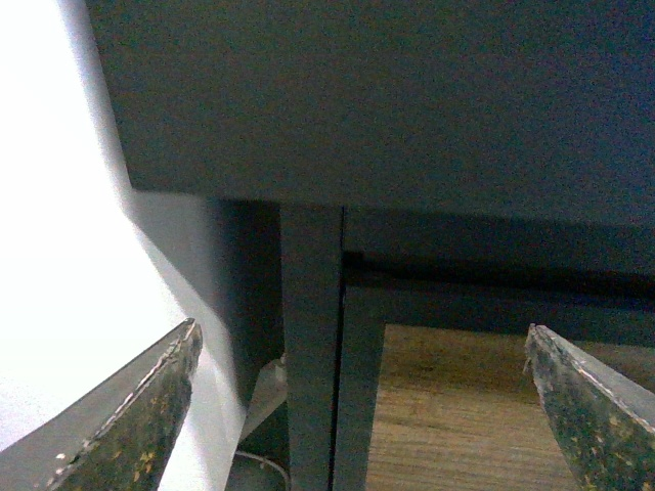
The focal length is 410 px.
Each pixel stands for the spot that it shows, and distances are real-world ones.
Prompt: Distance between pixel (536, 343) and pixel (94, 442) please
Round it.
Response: ~9 cm

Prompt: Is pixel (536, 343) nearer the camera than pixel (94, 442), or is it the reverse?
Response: Pixel (94, 442)

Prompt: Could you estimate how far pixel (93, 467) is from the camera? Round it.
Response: ~6 cm

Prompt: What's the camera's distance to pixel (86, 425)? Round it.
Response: ~6 cm

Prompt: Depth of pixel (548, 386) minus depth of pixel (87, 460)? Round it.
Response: ~3 cm

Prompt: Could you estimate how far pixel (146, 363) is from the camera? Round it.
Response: ~8 cm

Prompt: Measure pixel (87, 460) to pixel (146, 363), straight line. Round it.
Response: ~2 cm

